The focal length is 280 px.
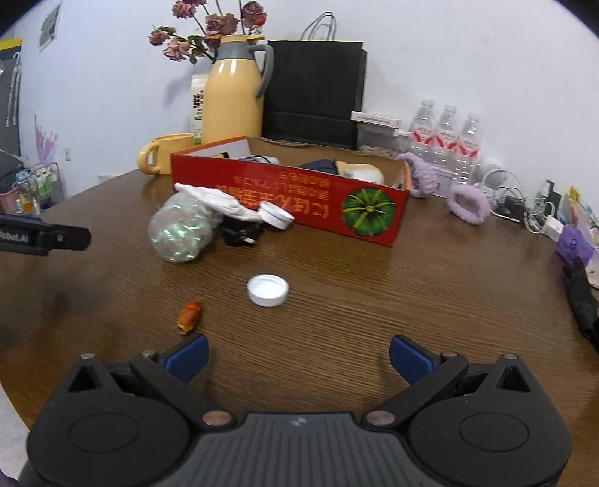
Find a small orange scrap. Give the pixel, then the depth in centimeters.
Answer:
(190,317), 17.5 centimeters

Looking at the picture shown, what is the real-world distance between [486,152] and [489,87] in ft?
0.600

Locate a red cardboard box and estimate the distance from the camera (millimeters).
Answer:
[285,195], 321 millimeters

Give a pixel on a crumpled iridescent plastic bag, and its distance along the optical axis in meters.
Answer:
[182,232], 0.227 meters

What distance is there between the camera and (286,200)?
1.065 ft

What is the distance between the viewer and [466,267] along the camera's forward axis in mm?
295

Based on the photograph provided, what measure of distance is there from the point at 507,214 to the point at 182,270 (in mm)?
715

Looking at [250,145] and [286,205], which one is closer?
[286,205]

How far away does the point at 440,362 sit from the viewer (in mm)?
91

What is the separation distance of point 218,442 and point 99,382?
0.047m

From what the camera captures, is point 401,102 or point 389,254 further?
point 401,102

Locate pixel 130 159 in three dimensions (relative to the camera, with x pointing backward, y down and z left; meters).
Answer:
(-0.970, -0.477, 0.734)

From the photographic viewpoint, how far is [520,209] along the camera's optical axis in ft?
1.718

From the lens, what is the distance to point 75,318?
0.168m

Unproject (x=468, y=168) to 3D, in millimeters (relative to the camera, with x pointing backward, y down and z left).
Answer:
(-574, -255, -424)

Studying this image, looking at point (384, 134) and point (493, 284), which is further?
point (384, 134)

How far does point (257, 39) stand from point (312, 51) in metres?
0.142

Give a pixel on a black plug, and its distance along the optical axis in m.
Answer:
(240, 234), 0.271 m

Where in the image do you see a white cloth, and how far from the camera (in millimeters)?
(217,200), 253 millimeters

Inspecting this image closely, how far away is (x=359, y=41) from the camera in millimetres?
530

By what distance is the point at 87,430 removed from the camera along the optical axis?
39 millimetres

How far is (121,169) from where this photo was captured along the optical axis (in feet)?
3.333
